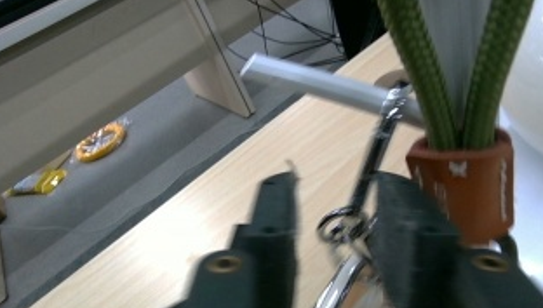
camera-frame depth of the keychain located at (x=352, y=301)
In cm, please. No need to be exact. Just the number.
13
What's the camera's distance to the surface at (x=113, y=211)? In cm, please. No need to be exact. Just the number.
159
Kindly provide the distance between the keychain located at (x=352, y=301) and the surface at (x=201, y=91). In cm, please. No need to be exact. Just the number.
200
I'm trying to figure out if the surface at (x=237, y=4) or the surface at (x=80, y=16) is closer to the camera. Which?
surface at (x=80, y=16)
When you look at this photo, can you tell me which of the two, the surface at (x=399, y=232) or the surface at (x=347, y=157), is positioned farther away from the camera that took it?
surface at (x=347, y=157)
